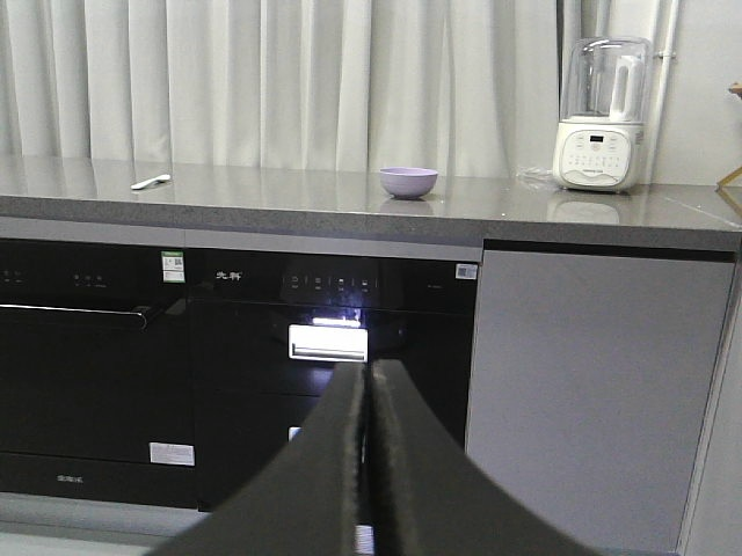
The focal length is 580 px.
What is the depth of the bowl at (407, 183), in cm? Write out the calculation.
Actual size ≈ 11.1 cm
Edges: (382, 183), (434, 183)
Apparent size = 434 - 382 = 52 px
Depth = focal length * actual size / apparent size = 580 * 11.1 / 52 = 123.8 cm
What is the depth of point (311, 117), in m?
1.673
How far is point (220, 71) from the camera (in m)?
1.670
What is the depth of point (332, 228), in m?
1.106
